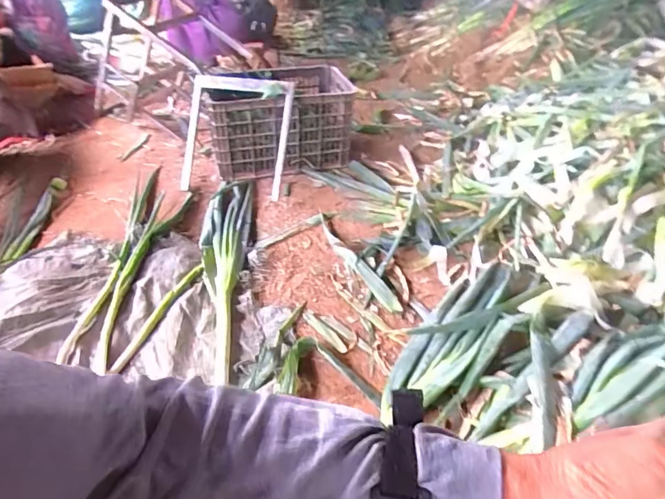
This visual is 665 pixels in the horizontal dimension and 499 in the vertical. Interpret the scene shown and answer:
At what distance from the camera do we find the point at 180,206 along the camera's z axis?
1370mm

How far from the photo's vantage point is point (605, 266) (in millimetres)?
1229

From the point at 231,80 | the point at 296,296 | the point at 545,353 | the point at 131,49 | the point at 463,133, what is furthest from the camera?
the point at 131,49

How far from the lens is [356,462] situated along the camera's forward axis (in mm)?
279

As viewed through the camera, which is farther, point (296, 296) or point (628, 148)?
point (628, 148)

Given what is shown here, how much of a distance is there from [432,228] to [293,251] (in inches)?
16.85

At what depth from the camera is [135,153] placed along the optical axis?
166.3 cm

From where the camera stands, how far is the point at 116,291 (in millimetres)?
1108

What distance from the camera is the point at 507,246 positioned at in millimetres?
1338

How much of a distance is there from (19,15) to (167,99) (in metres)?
0.756

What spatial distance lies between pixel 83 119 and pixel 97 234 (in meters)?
0.814

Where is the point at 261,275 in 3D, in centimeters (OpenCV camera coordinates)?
(-19.7, 7.2, 121.4)

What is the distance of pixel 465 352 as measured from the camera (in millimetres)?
1004

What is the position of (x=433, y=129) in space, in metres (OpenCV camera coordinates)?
(0.431, -0.520, 1.939)

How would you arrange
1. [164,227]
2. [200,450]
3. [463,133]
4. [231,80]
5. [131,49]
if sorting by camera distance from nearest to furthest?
[200,450] → [164,227] → [231,80] → [463,133] → [131,49]

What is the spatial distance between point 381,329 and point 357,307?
0.087 metres

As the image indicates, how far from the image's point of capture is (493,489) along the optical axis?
0.265 m

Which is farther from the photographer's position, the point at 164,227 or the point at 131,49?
the point at 131,49

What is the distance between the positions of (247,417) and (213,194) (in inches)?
49.73

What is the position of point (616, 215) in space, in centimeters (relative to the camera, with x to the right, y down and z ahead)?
(79.7, -9.5, 130.0)

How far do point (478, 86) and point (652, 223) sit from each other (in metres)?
1.347

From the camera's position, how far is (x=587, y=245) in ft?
4.152
